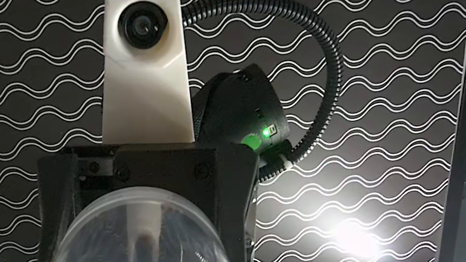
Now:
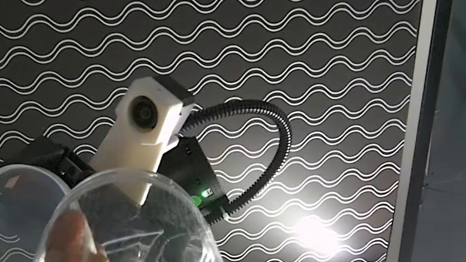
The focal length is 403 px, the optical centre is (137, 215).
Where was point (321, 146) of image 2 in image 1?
[361, 143]
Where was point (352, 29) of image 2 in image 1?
[395, 14]
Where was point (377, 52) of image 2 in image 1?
[424, 38]
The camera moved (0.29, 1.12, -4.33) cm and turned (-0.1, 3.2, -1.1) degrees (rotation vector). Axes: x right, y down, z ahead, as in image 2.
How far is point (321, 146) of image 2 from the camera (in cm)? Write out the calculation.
Same point in image 1: (361, 143)
Lens distortion: small, but non-square pixels can throw off triangulation
Estimated depth ≈ 76.8 cm
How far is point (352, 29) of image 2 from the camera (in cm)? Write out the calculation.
Same point in image 1: (395, 14)
Lens distortion: small, but non-square pixels can throw off triangulation
Estimated depth ≈ 70.6 cm
